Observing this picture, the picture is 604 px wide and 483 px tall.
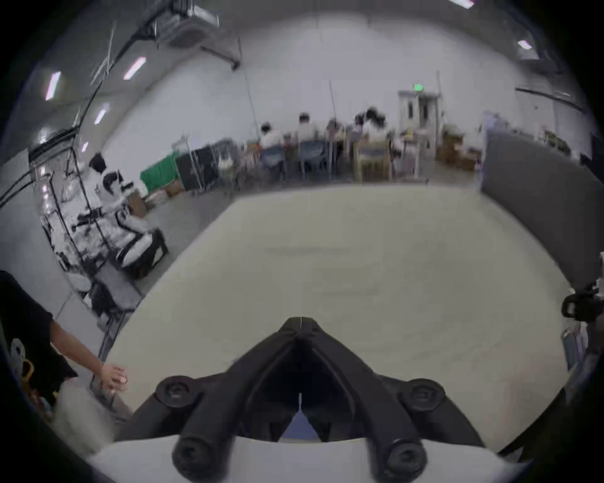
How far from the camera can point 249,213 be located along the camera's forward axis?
1117 millimetres

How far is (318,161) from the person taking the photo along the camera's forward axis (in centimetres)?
284.2

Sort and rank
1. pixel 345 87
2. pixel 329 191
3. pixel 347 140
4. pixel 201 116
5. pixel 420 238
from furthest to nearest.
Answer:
1. pixel 201 116
2. pixel 345 87
3. pixel 347 140
4. pixel 329 191
5. pixel 420 238

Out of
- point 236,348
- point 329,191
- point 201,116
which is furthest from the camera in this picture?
point 201,116

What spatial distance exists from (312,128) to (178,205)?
399.1cm

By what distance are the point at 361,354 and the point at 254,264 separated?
482 millimetres

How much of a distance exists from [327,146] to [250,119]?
13.011ft

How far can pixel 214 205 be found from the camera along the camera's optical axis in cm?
322.4

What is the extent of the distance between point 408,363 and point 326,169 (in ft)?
10.934

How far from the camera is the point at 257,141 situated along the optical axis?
3702 mm

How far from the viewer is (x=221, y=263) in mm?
694

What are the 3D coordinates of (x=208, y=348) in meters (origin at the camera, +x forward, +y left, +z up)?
(0.386, 0.252, -0.287)

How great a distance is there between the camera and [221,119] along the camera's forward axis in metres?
4.914

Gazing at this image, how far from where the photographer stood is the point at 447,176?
2.946 m

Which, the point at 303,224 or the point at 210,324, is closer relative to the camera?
the point at 210,324

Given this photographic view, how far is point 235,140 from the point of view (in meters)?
5.355

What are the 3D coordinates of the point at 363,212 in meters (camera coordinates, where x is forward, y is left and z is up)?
(0.877, -0.313, 0.156)

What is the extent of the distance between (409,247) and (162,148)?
9.380m

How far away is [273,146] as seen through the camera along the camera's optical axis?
2.876 meters

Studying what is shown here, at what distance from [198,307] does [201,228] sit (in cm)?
227.5

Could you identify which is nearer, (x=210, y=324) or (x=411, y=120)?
(x=210, y=324)

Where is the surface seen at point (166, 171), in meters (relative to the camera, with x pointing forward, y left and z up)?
(6.017, 6.000, 3.120)

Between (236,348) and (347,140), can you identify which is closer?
(236,348)
